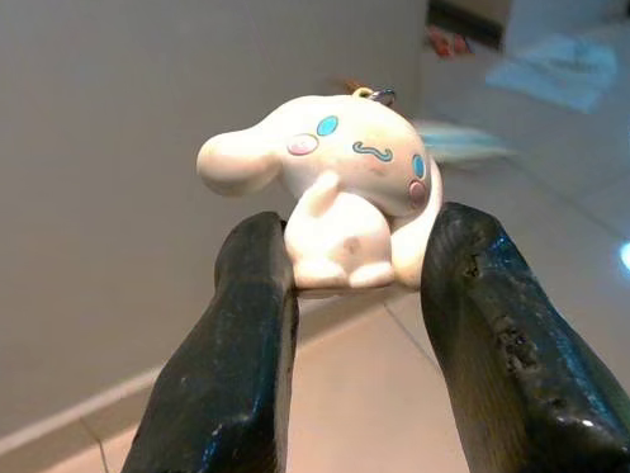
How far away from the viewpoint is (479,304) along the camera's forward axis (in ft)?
0.229

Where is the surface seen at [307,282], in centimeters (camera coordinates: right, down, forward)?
(-0.1, 0.8, 9.0)

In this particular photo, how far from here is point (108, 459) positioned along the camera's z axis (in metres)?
0.821

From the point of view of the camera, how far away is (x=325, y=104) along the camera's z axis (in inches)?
3.90

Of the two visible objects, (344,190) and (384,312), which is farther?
(384,312)

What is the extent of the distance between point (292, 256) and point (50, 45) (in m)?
0.468

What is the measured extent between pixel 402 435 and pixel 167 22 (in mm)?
670

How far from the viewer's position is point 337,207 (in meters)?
0.093

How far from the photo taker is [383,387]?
2.808 feet

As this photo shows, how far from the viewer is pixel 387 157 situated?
9.7 centimetres

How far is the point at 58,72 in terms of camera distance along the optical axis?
473mm

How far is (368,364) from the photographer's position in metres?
0.883

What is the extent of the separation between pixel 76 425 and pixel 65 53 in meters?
0.588

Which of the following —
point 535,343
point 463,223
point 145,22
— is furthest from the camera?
point 145,22

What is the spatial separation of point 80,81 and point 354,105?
47.0 cm

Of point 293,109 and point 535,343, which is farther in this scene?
point 293,109

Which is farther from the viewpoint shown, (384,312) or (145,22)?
(384,312)

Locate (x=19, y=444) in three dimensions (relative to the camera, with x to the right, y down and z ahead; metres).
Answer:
(-0.436, 0.306, 0.780)

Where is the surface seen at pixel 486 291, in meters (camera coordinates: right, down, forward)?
(0.023, 0.007, 0.070)

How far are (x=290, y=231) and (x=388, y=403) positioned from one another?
80.4 cm

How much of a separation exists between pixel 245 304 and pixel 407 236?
0.133 ft

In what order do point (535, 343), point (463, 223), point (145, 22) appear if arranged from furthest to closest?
point (145, 22) > point (463, 223) > point (535, 343)

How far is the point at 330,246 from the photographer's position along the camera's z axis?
0.089 meters
